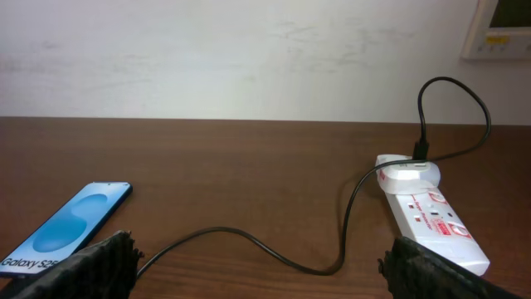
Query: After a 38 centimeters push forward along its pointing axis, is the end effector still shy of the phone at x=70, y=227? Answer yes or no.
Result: no
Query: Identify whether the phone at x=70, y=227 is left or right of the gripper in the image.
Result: left
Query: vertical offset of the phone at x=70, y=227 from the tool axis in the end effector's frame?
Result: 15.5 centimeters down
